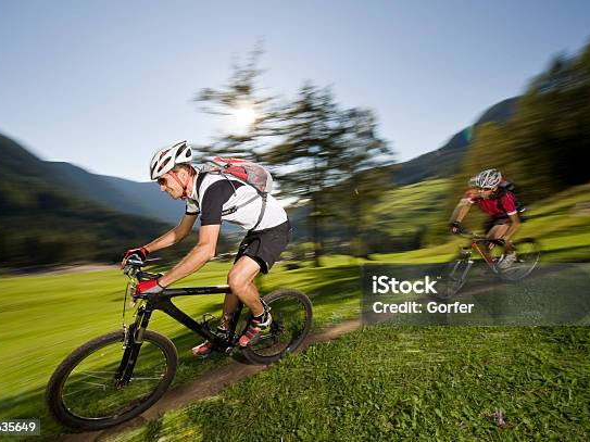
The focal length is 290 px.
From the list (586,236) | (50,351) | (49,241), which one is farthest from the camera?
(49,241)

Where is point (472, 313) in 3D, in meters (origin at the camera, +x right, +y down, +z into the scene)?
(3.87, 2.01, 6.18)

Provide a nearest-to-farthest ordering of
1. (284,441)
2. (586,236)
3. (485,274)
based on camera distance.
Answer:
(284,441) < (485,274) < (586,236)

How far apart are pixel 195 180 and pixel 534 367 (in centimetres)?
514

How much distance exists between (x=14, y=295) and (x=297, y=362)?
1902 cm

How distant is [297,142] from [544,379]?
11183mm

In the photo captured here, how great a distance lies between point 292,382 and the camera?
13.3 ft

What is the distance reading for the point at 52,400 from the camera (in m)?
3.22

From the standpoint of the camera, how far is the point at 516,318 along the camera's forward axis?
566 centimetres

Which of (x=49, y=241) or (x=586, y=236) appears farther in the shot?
(x=49, y=241)

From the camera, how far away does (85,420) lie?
3.55m

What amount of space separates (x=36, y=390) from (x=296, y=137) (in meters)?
11.3

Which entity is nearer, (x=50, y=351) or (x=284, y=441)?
(x=284, y=441)

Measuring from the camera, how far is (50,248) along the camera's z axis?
27.1 m

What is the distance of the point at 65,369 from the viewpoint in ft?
10.6

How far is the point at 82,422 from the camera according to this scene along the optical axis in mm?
3506

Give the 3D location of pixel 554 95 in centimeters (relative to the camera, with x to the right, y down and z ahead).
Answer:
(2150, -1043, 2332)

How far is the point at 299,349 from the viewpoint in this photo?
200 inches

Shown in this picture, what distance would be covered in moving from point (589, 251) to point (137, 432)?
16586 mm

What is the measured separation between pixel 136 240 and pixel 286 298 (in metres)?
58.9

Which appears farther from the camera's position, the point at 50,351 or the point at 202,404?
the point at 50,351

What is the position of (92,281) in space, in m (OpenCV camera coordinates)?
(-14.70, 4.43, 21.20)

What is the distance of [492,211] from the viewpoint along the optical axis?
7.10 metres
